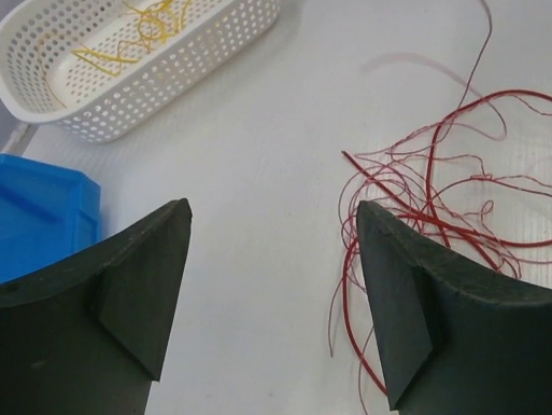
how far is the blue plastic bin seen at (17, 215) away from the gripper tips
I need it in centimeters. 38.2cm
